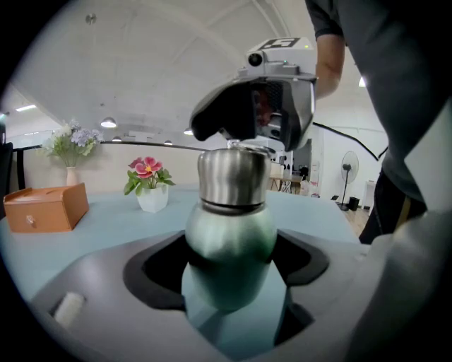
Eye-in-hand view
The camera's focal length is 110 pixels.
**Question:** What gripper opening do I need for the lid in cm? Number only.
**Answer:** 5.4

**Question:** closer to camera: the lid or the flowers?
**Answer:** lid

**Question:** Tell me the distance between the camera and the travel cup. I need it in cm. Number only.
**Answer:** 7.0

